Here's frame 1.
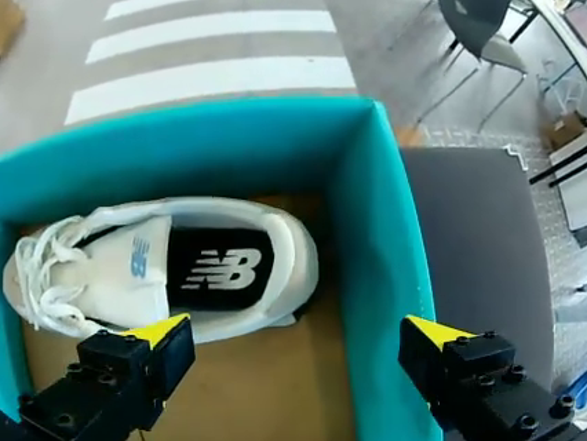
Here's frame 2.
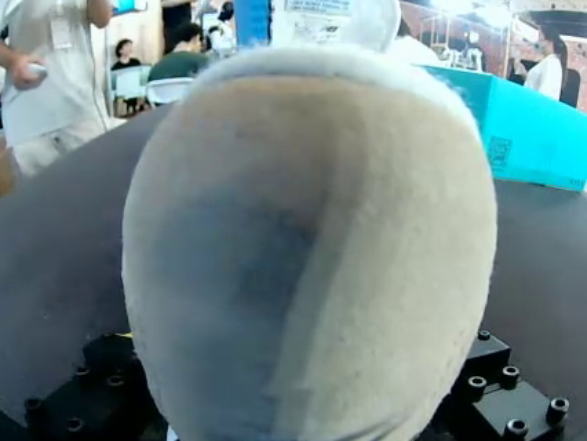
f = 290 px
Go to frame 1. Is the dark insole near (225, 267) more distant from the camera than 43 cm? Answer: no
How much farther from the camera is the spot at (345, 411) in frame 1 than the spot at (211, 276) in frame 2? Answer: 18.0 cm
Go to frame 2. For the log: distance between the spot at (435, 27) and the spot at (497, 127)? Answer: roughly 500.5 cm
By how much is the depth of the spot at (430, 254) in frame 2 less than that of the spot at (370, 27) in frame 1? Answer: 138.7 cm
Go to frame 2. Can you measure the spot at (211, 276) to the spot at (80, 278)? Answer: roughly 17.4 cm
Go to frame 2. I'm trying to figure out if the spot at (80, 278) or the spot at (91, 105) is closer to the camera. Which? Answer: the spot at (80, 278)
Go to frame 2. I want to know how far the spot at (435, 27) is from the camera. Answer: roughly 363.1 cm
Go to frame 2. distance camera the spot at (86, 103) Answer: roughly 64.2 cm
